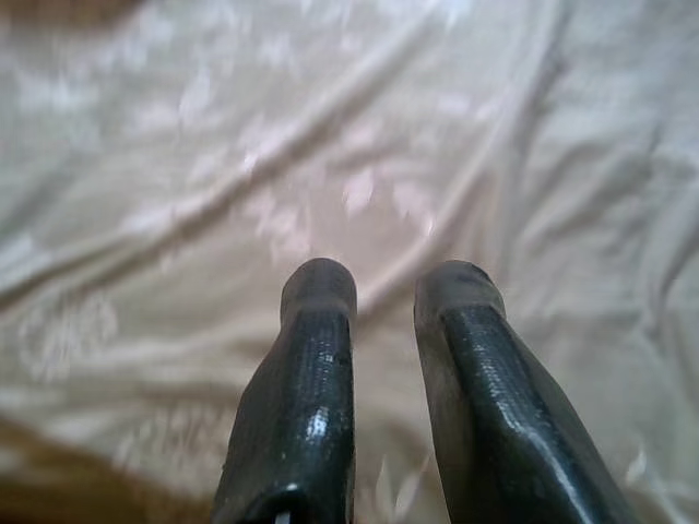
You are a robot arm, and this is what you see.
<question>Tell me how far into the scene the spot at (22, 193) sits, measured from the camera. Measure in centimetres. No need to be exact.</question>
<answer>31 cm.</answer>
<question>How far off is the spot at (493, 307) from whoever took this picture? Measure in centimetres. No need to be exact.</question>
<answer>Roughly 7 cm.</answer>
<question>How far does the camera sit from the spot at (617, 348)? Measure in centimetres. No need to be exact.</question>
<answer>Roughly 29 cm.</answer>
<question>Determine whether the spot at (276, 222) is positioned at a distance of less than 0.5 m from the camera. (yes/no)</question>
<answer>yes</answer>
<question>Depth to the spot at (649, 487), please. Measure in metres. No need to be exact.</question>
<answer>0.26 m or so.</answer>
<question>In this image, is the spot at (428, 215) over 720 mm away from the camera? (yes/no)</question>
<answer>no</answer>
